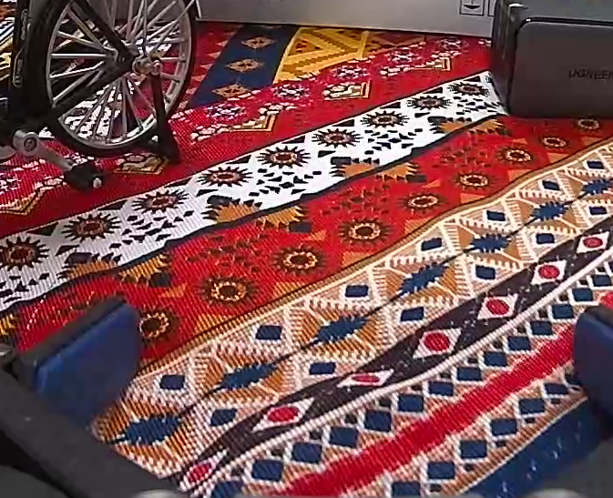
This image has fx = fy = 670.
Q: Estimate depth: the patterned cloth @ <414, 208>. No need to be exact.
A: 202 mm
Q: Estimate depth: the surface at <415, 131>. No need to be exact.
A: 239 mm
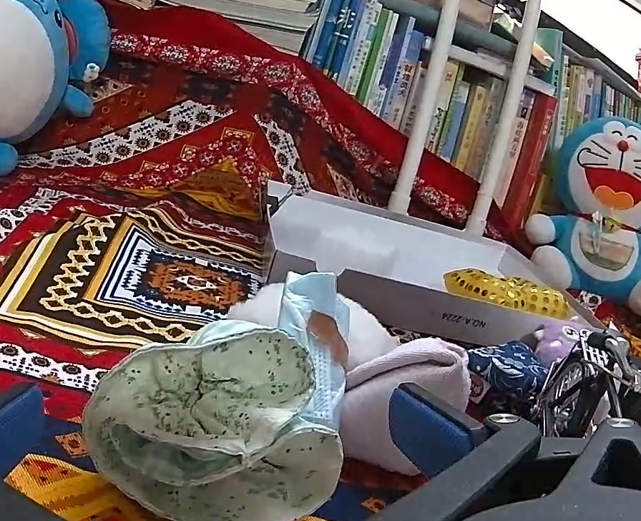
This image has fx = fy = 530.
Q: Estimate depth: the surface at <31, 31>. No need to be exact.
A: 378 mm
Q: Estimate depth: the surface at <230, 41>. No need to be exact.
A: 505 mm
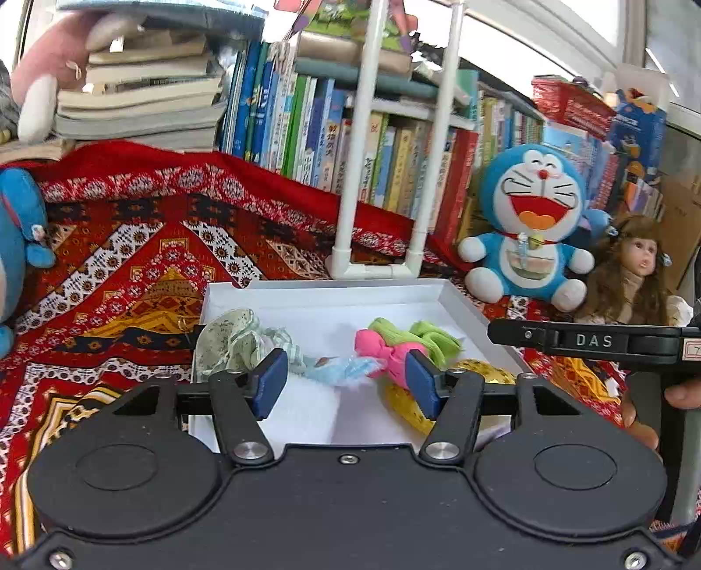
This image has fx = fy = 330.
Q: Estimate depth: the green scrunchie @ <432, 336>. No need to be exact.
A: 260 mm
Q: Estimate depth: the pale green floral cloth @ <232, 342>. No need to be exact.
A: 217 mm
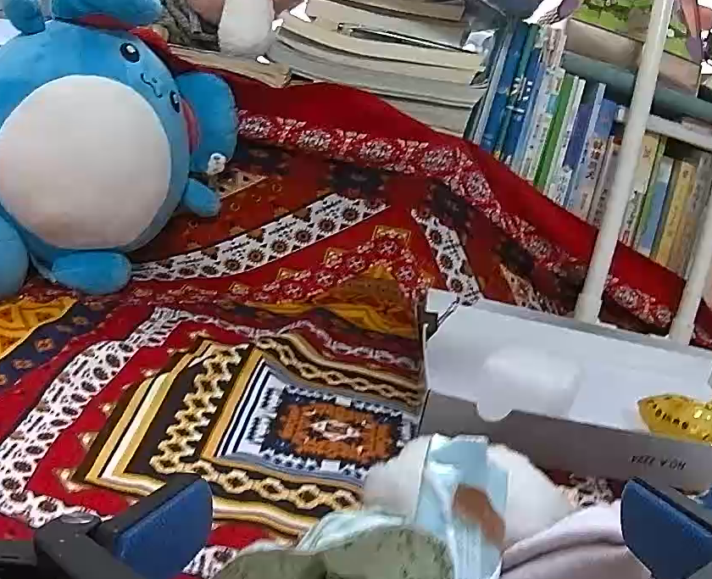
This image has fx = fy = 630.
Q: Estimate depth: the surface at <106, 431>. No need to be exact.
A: 295 mm
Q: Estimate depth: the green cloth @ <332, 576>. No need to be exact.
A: 174 mm
